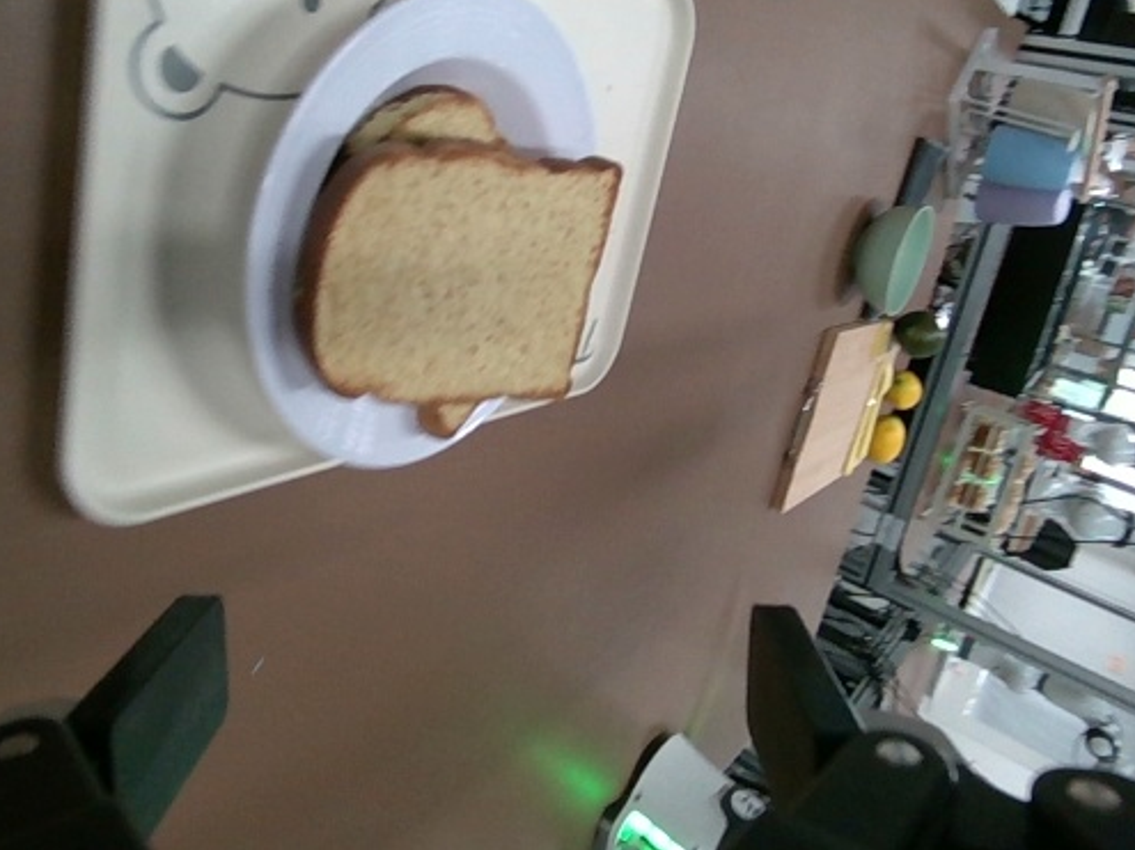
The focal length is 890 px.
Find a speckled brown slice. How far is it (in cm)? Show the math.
Position in the image: (459, 271)
Opposite edges: (437, 402), (470, 143)
Size in the image = sqrt((470 - 437)^2 + (402 - 143)^2) = 261 px
Actual size: about 11.2 cm
Distance = focal length * actual size / size in the image = 890 * 11.2 / 261 = 38.2 cm
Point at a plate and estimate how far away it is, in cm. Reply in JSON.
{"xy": [491, 42], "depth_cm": 39.3}
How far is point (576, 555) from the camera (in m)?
0.687
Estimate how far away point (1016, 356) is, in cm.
190.1
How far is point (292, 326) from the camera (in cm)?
34.5
